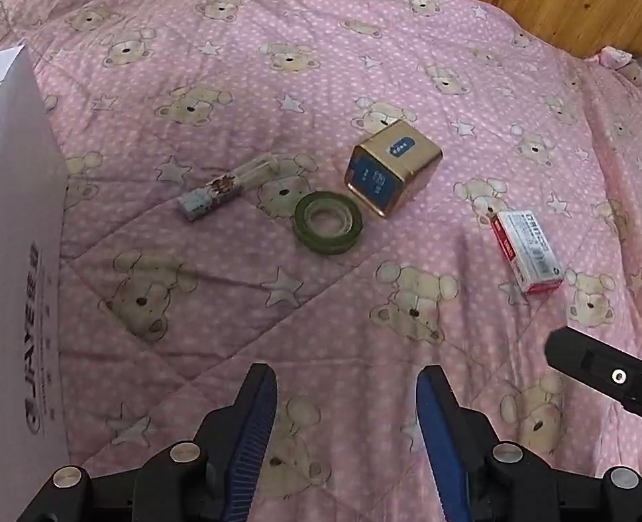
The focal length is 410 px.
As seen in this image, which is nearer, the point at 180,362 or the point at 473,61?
the point at 180,362

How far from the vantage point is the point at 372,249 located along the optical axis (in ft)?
0.94

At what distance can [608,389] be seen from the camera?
125 millimetres

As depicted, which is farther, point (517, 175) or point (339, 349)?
point (517, 175)

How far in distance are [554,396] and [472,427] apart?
0.680 feet

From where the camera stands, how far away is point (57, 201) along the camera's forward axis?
24.6 cm

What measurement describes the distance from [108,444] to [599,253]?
1.398ft

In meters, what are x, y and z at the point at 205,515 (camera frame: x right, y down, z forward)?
(-0.023, 0.048, 0.065)

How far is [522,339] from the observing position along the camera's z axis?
26.5 centimetres

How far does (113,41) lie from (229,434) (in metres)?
0.44

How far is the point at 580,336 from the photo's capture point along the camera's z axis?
14.4cm

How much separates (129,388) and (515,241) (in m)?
0.29

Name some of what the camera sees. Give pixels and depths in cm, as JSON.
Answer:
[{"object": "green tape roll", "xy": [326, 220], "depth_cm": 29.1}, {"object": "white open box", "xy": [0, 297], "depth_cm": 14.5}, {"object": "pink bear-print quilt", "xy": [278, 99], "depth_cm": 35.3}]

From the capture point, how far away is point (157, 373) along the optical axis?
216 mm

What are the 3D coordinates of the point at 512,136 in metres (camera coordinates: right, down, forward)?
(0.206, -0.137, 0.394)

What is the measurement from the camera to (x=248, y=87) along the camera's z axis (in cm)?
35.6

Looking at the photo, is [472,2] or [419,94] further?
[472,2]

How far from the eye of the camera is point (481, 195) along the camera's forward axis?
0.33 m
